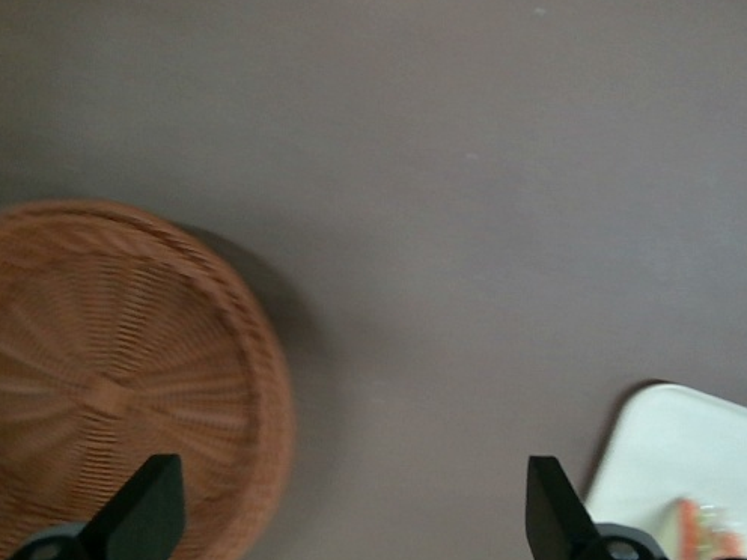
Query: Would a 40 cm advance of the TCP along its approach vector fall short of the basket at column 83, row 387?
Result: No
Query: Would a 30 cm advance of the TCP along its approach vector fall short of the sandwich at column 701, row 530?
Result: No
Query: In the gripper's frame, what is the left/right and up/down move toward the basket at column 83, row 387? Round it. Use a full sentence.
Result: The alignment correction needed for the basket at column 83, row 387 in gripper coordinates is 23 cm to the left and 8 cm down.
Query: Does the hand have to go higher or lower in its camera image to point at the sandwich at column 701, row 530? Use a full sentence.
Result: To be aimed dead at the sandwich at column 701, row 530, I should move in my camera view down.
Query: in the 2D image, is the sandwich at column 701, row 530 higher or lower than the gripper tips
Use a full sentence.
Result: The sandwich at column 701, row 530 is lower in the 2D image.
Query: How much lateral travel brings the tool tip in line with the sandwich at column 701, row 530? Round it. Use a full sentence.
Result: For the fingers to line up with the sandwich at column 701, row 530, the hand should shift 23 cm to the right.
